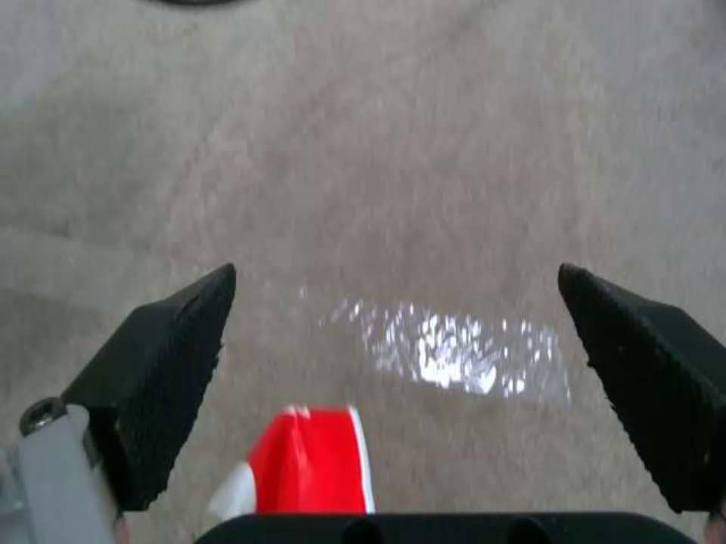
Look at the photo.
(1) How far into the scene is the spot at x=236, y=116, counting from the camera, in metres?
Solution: around 0.422 metres
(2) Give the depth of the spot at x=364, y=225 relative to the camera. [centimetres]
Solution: around 34.0 centimetres
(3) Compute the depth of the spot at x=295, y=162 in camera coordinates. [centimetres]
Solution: around 38.3 centimetres
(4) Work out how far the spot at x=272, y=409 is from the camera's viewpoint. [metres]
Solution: around 0.265 metres
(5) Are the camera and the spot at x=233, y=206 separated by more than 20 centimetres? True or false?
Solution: true
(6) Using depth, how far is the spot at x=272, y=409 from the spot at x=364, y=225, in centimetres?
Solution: around 14.5 centimetres
